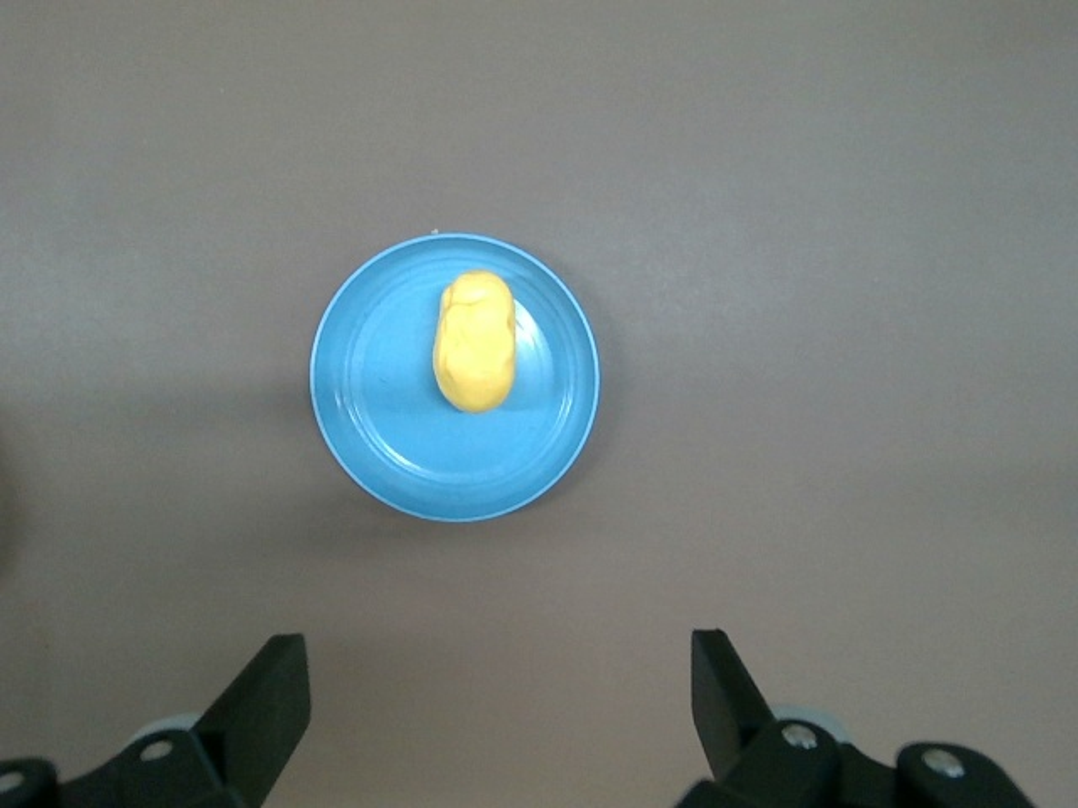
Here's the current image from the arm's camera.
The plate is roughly 20 cm across.
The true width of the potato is 5 cm.
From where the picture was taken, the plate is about 46 cm away.
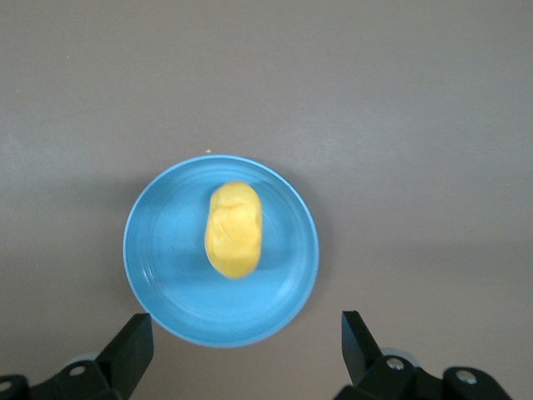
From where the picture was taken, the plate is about 34 cm away.
